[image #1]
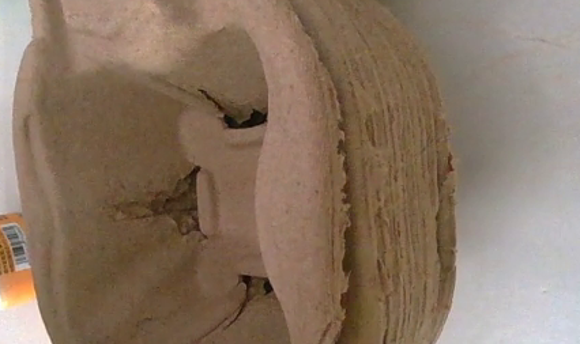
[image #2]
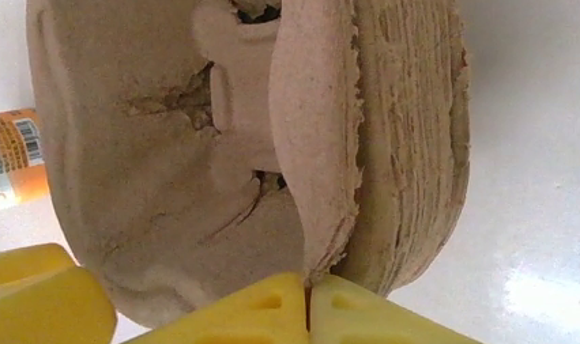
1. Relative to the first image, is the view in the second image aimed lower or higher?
Lower
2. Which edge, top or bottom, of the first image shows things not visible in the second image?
Top
